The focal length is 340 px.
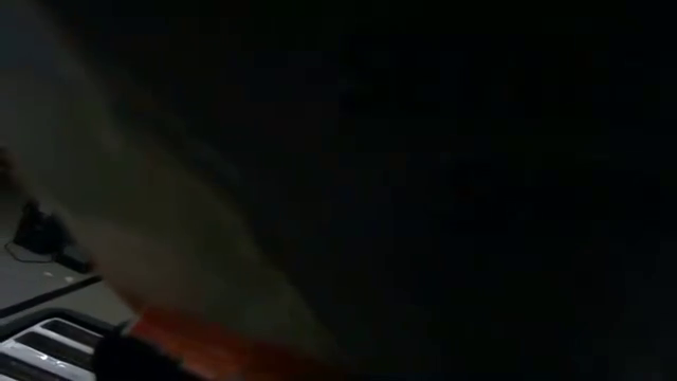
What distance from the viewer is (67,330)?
0.559 meters
